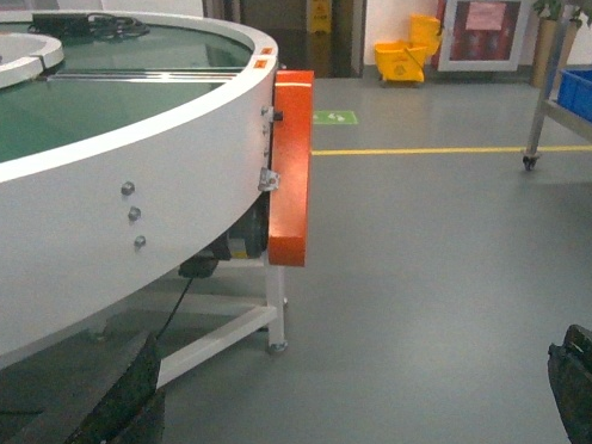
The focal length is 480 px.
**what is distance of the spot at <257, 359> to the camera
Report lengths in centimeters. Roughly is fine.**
Approx. 144 centimeters

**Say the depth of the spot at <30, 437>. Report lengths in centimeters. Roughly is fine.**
Approx. 7 centimeters

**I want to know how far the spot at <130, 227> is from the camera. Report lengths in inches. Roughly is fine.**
Approx. 28 inches

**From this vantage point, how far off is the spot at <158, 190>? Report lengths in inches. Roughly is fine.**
Approx. 29 inches

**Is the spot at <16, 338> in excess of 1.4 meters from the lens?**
Nope

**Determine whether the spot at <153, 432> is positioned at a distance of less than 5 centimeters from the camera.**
Nope

